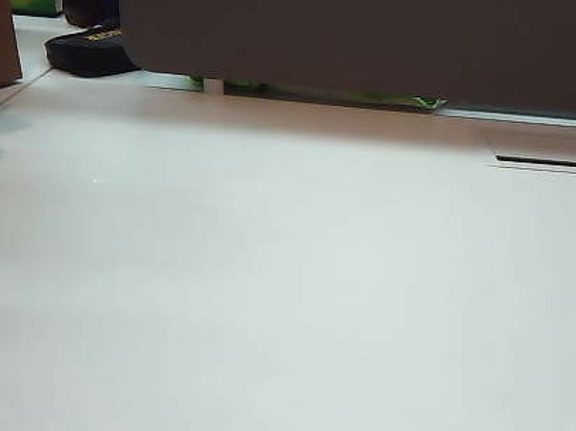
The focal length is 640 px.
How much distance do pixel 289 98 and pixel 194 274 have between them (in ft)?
1.359

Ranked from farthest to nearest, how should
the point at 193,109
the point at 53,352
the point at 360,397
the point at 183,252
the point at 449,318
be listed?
the point at 193,109
the point at 183,252
the point at 449,318
the point at 53,352
the point at 360,397

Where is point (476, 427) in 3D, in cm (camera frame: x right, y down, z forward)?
(9.7, 11.0, 32.1)

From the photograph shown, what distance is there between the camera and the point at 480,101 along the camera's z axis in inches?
29.80

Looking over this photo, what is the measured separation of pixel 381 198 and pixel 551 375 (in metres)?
0.240

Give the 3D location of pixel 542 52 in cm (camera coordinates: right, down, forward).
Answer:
(29.0, -18.6, 72.2)

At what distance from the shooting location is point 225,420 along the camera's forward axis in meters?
0.321

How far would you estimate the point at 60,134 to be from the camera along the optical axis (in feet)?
2.129

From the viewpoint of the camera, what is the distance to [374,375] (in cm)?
35.5

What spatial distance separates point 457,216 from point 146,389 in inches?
12.14

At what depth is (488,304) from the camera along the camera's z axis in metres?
0.421

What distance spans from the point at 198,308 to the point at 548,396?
0.214 meters

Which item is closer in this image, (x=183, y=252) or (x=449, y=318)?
(x=449, y=318)

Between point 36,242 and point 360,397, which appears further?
point 36,242

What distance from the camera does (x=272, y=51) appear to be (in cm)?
75.5

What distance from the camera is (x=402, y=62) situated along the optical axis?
74.4cm

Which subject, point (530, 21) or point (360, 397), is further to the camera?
point (530, 21)

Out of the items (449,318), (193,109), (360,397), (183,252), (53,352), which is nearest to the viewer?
(360,397)

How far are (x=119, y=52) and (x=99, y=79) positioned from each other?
0.043m

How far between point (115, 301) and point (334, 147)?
324 millimetres

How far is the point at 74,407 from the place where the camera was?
327 mm

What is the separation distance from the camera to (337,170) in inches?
24.11

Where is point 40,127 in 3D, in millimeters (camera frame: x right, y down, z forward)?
(-240, -84, 661)
